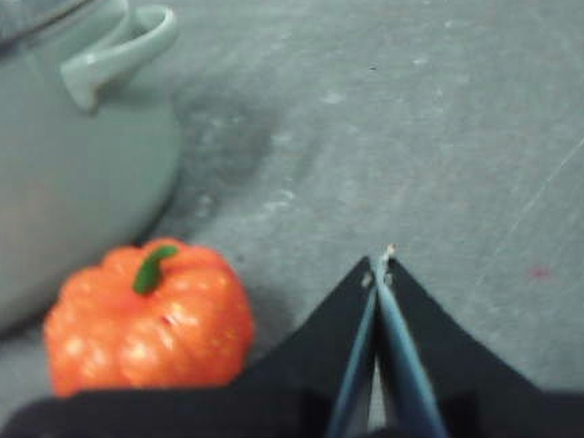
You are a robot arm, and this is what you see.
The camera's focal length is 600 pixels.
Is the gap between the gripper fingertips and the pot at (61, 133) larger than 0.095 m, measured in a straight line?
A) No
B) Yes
B)

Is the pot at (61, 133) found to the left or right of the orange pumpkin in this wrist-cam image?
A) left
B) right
A)

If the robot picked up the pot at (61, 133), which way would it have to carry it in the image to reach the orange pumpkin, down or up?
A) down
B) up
A)

